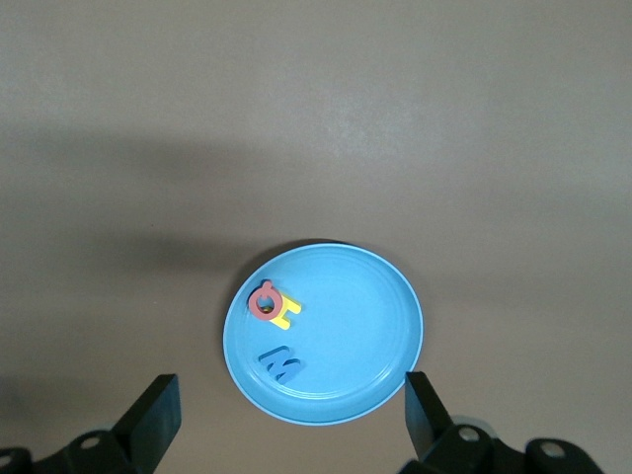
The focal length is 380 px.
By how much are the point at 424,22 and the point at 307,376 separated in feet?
1.183

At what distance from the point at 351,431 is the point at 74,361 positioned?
0.986 feet

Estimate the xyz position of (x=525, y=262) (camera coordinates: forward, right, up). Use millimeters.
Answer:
(405, 221, -25)

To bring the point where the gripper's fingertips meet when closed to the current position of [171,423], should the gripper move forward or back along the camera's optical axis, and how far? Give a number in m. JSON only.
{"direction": "back", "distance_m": 0.025}

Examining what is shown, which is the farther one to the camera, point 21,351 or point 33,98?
point 21,351

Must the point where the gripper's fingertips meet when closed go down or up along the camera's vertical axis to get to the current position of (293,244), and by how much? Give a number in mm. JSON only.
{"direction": "up", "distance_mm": 54}

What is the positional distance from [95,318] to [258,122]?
24.4cm

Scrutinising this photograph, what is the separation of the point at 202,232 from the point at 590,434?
526 millimetres

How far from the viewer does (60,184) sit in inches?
13.18

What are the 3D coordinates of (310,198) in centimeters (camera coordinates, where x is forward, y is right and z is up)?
(36.3, -0.7, 3.7)

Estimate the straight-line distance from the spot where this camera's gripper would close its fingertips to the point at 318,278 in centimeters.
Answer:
21.6

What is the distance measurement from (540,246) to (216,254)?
1.098 ft

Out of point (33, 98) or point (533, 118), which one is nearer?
point (33, 98)

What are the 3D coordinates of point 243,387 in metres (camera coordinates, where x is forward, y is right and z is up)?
(0.377, -0.074, -0.148)

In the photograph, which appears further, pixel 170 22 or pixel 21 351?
pixel 21 351

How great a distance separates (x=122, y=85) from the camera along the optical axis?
322mm

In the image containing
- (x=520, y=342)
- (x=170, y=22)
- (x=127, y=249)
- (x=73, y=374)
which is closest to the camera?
(x=170, y=22)

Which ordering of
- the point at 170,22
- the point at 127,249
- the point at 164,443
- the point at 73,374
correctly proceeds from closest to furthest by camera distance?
the point at 164,443
the point at 170,22
the point at 127,249
the point at 73,374

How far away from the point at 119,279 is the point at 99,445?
29.1 centimetres

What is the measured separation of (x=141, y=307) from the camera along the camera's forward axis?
1.212 ft

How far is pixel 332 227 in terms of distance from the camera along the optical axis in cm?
37.1

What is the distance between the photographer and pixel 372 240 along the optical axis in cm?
37.9

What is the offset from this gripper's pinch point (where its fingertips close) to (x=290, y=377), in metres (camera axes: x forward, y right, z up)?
(0.234, -0.018, -0.085)

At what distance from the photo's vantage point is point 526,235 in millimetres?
397

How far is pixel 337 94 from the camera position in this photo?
34.3cm

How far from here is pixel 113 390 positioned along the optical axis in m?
0.388

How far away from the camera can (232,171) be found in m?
0.349
